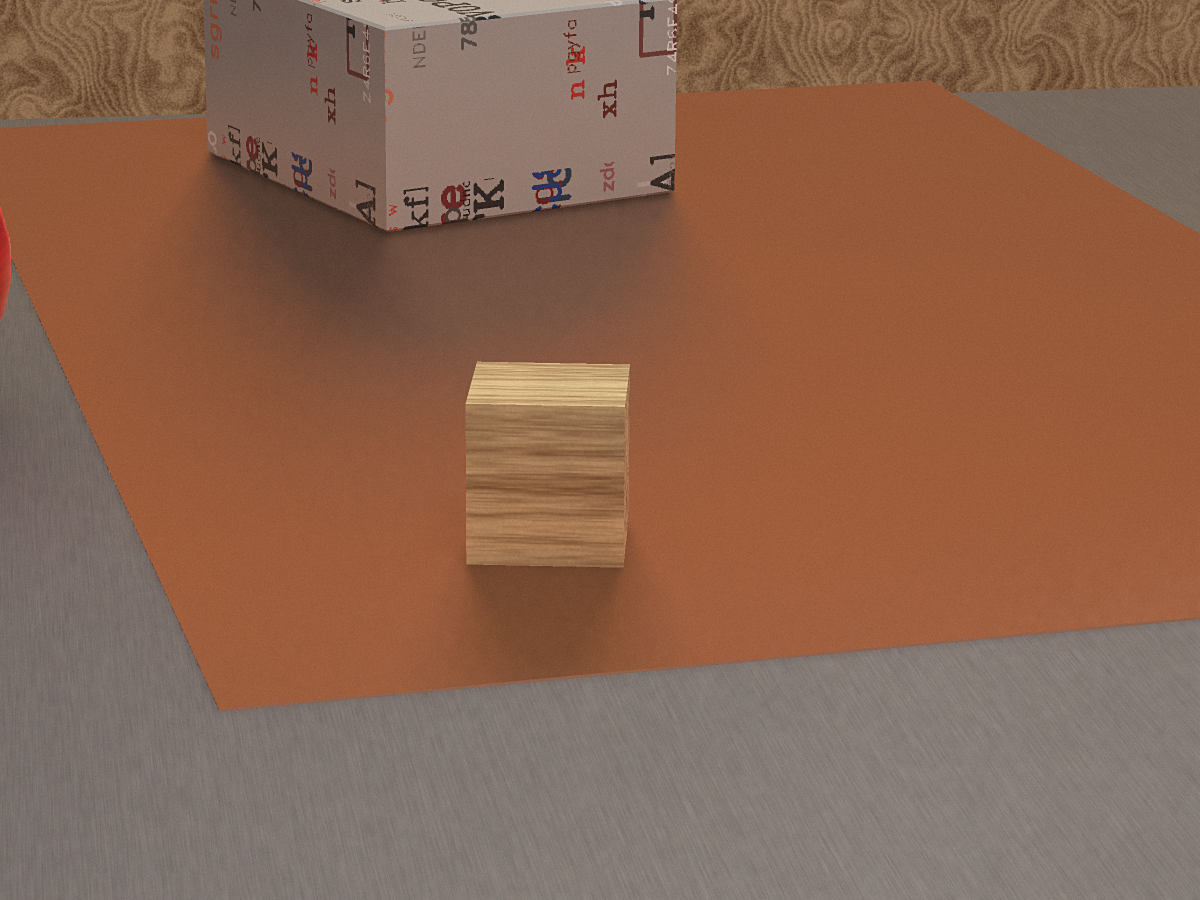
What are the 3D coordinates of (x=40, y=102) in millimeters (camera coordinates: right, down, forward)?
(-196, -122, 1237)

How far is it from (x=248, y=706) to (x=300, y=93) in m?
0.381

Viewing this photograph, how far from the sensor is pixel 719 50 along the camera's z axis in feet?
4.174

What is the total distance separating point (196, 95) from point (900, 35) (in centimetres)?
25.5

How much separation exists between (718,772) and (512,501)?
0.358 ft

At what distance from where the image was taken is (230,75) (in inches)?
39.79

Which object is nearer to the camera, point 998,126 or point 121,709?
point 121,709

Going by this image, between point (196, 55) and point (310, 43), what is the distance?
0.936 feet

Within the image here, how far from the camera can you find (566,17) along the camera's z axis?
95.5cm

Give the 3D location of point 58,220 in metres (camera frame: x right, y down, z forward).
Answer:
(-0.146, -0.062, 0.954)

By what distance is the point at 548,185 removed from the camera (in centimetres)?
96.7

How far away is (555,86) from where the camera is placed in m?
0.959

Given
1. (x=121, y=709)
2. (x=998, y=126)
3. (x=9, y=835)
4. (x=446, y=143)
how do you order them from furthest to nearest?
(x=998, y=126) > (x=446, y=143) > (x=121, y=709) > (x=9, y=835)

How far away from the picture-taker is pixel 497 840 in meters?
0.569

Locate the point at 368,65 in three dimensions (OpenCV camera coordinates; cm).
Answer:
(-6.1, -10.2, 93.7)

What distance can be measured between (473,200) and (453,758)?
0.373 meters

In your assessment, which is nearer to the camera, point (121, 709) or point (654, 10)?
point (121, 709)

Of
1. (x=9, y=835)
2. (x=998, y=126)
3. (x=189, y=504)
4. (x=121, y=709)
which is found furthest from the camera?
(x=998, y=126)

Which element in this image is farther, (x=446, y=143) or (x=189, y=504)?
(x=446, y=143)

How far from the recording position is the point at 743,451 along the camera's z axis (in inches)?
30.08

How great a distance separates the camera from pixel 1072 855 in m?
0.565

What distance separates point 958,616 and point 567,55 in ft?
1.087

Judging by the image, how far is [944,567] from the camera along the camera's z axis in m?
0.694
